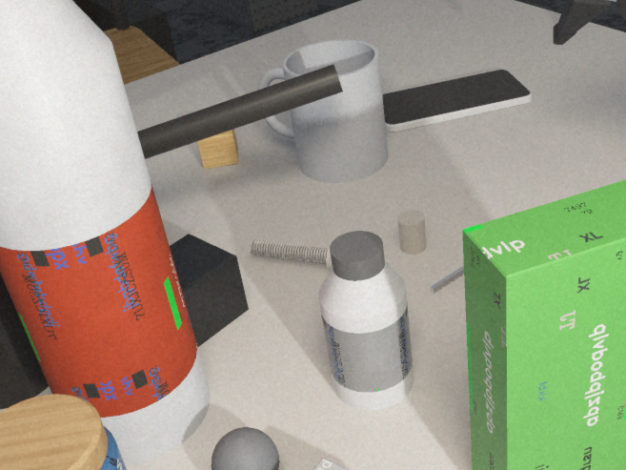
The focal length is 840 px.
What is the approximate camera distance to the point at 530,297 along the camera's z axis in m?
0.34

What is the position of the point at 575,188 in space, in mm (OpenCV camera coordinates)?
(212, -38, 675)

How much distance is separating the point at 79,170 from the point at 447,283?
0.29m

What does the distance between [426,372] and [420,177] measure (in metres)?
0.24

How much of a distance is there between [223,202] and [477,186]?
0.22m

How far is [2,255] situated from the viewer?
0.42m

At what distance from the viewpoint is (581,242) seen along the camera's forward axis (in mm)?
341

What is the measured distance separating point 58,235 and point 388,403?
217mm

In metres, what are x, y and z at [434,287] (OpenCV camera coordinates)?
(0.085, 0.037, 0.587)

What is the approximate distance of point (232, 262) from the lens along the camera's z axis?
574 mm

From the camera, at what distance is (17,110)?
372 millimetres

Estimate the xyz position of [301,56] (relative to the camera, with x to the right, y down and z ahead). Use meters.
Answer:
(-0.010, -0.156, 0.738)

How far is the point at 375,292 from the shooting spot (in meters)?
0.47

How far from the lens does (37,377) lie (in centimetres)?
55.5

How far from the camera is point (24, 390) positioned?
0.55 metres

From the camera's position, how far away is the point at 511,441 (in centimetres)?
38.3

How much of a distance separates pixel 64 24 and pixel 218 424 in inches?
9.99
